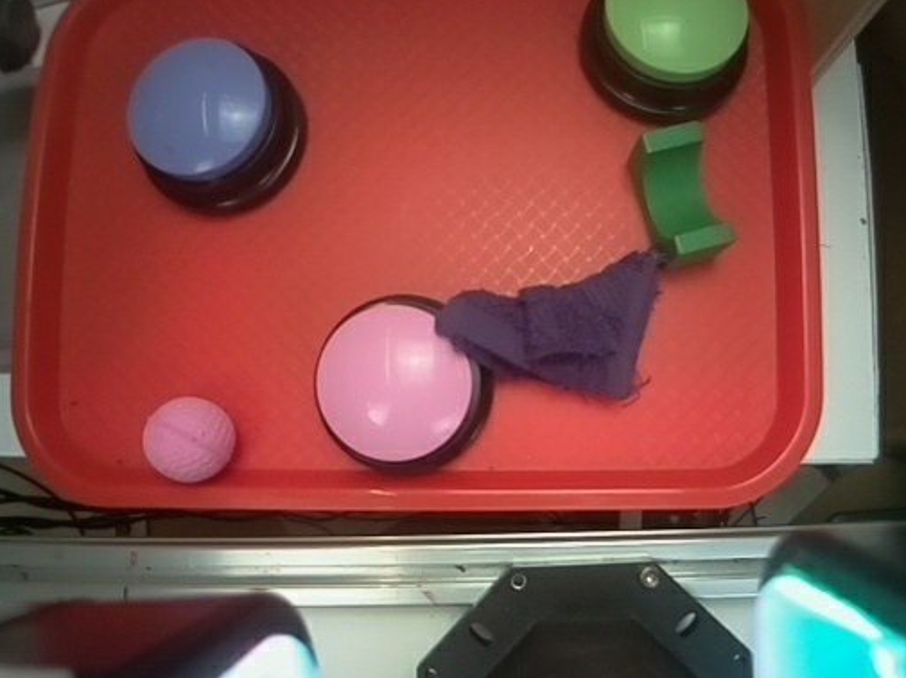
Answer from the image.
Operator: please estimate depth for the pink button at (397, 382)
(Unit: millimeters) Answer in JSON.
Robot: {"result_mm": 254}
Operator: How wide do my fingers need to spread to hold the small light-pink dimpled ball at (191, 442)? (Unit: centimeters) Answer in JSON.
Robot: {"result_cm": 4.1}
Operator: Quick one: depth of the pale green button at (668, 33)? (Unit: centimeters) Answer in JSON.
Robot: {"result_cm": 26.6}
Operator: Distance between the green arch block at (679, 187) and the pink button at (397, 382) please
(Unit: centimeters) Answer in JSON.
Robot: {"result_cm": 16.3}
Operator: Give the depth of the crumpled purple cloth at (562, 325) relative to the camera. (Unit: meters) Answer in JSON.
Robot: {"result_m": 0.267}
